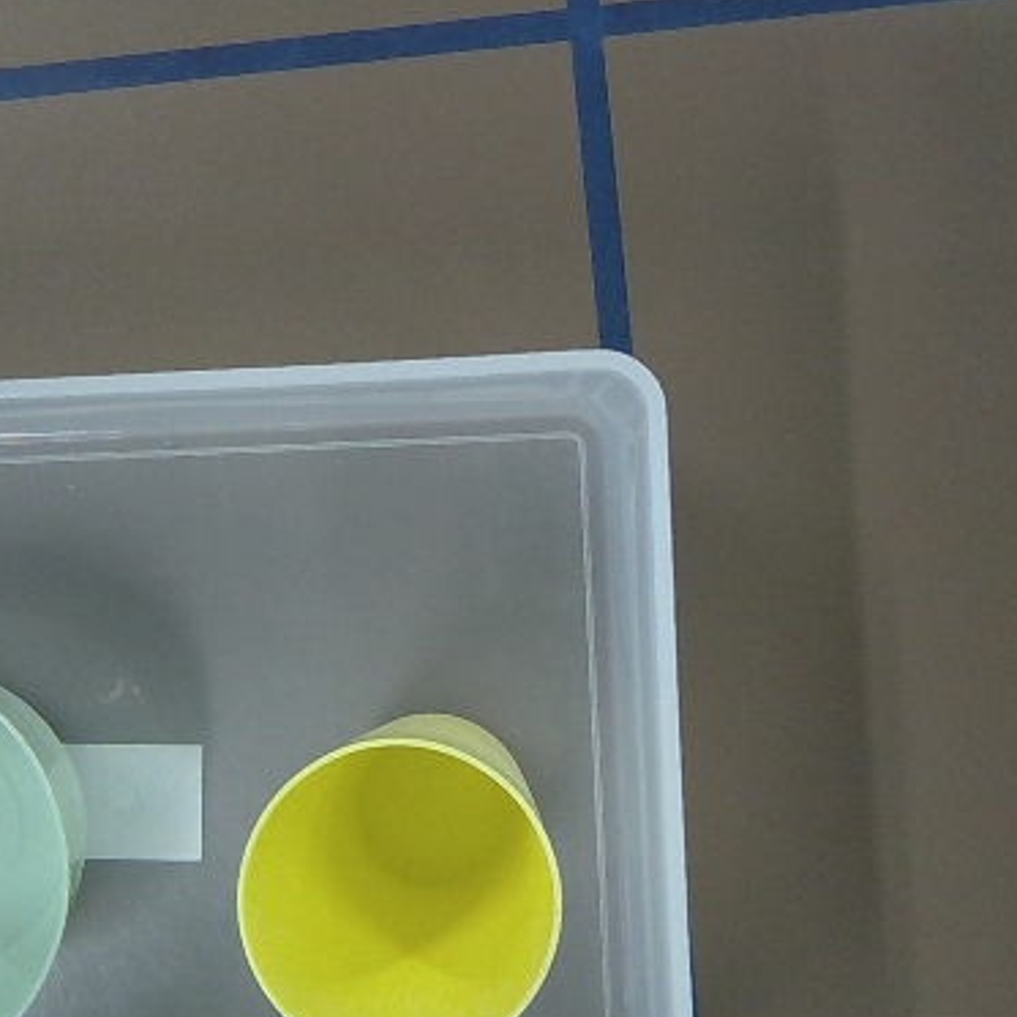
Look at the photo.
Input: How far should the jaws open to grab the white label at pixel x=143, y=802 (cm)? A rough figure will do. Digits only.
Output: 4
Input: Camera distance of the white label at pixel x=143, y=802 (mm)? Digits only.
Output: 384
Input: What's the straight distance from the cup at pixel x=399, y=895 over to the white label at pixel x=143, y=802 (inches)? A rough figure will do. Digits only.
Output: 3
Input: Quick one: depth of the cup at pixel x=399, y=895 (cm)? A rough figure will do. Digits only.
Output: 36
